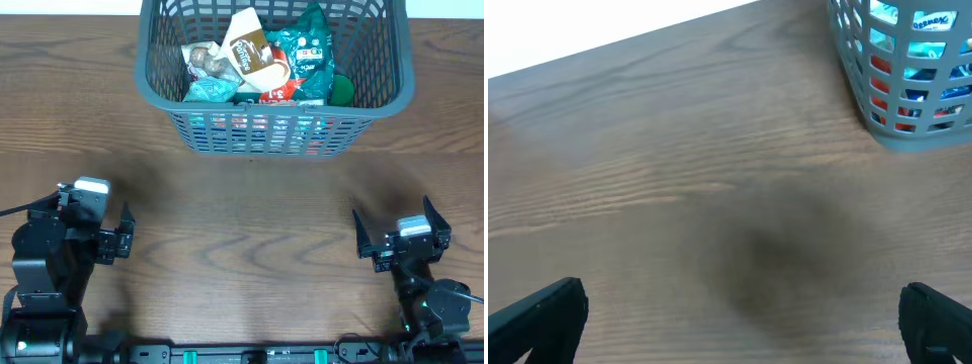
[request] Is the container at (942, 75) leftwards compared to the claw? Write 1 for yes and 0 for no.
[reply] 0
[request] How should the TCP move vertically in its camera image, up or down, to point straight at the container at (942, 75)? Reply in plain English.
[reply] Up from the camera's view.
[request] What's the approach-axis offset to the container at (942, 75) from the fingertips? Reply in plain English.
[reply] Close to 166 millimeters.
